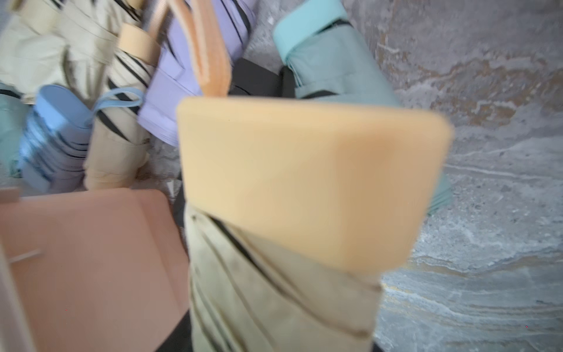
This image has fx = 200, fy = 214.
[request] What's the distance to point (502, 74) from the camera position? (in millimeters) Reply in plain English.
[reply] The distance between the lens and point (502, 74) is 139 mm.
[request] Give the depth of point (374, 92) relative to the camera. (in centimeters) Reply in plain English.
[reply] From where the picture was taken, point (374, 92) is about 13.6 cm away.
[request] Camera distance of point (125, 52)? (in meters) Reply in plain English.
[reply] Point (125, 52) sits 0.185 m from the camera.
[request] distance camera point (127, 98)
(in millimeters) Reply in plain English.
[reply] Point (127, 98) sits 186 mm from the camera.
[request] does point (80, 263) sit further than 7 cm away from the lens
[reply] yep
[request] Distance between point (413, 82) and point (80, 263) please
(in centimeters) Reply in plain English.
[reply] Point (413, 82) and point (80, 263) sit about 27.7 cm from each other.
